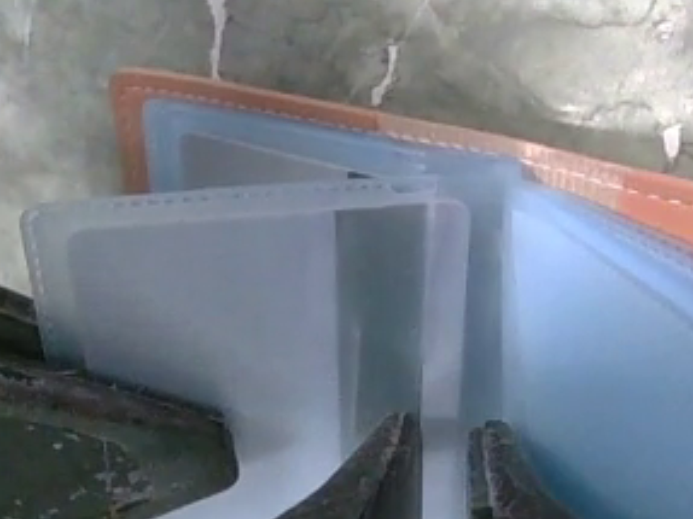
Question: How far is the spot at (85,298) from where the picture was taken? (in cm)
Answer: 13.4

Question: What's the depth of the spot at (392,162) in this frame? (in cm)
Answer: 15.3

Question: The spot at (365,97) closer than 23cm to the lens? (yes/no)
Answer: Yes

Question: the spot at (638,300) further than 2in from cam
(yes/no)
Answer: Yes

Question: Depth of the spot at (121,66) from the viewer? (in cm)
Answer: 19.2

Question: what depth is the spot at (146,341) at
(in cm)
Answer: 13.9

